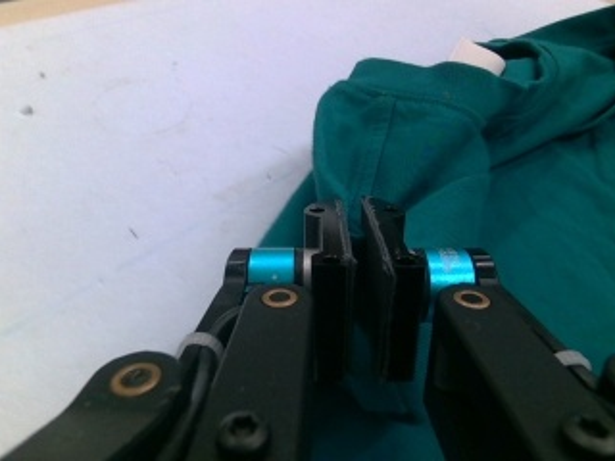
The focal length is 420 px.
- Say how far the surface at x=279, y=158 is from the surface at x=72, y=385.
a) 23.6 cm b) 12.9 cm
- b) 12.9 cm
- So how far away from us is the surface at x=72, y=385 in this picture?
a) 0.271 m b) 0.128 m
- b) 0.128 m
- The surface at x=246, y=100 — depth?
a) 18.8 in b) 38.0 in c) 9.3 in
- c) 9.3 in
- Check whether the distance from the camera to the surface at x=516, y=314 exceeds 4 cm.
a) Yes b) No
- a) Yes
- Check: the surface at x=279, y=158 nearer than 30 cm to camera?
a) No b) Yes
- b) Yes
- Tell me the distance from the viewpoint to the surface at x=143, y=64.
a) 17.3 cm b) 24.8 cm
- b) 24.8 cm
